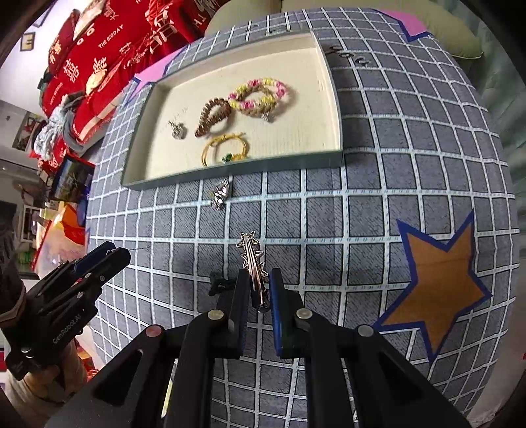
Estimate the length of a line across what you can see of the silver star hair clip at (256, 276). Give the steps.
Real span ≈ 5.5 cm
Edges: (245, 233), (266, 311)
Apparent span = √((266 - 245)² + (311 - 233)²) = 81 px
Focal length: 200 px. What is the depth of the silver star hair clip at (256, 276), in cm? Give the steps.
Depth = focal length × real span / apparent span = 200 × 5.5 / 81 = 13.6 cm
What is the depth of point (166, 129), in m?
0.273
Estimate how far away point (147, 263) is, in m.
0.253
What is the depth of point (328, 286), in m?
0.170
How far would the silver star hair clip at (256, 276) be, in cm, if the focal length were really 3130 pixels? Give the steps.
Depth = focal length × real span / apparent span = 3130 × 5.5 / 81 = 212.5 cm
